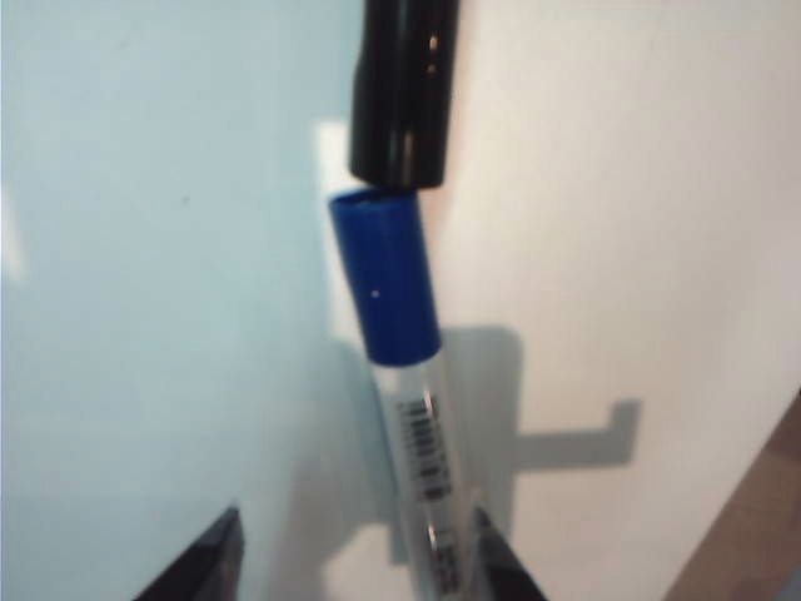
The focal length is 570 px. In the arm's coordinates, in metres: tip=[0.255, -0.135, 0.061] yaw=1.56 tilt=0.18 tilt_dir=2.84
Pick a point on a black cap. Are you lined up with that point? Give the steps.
Black cap: at (401, 102)
Going straight down, the gripper lands at: (362, 422)
Gap right in the image ≈ 0.007 m
Gap up in the image ≈ 0.067 m
Image right, in the arm's axes = (cos(yaw), sin(yaw)) = (cos(1.56), sin(1.56)) = (0.011, 1.000)
Image up, in the arm's axes = (-sin(yaw), cos(yaw)) = (-1.000, 0.011)
Move = gap right × image right + gap up × image up = 0.007 × (0.011, 1.000) + 0.067 × (-1.000, 0.011) = (-0.067, 0.008) m
New position = tip + move = (0.255, -0.135) + (-0.067, 0.008) = (0.188, -0.127) m
Distance to move = √((-0.067)² + 0.008²) = 0.067 m
Lined up (within 0.02 m)? 0.067 ≥ 0.02, so no
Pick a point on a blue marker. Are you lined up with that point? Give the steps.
Blue marker: at (389, 282)
Going straight down, the gripper lands at: (362, 422)
Gap right in the image ≈ 0.006 m
Gap up in the image ≈ 0.036 m
Image right, in the arm's axes = (cos(yaw), sin(yaw)) = (cos(1.56), sin(1.56)) = (0.011, 1.000)
Image up, in the arm's axes = (-sin(yaw), cos(yaw)) = (-1.000, 0.011)
Move = gap right × image right + gap up × image up = 0.006 × (0.011, 1.000) + 0.036 × (-1.000, 0.011) = (-0.036, 0.006) m
New position = tip + move = (0.255, -0.135) + (-0.036, 0.006) = (0.219, -0.129) m
Distance to move = √((-0.036)² + 0.006²) = 0.036 m
Lined up (within 0.02 m)? 0.036 ≥ 0.02, so no
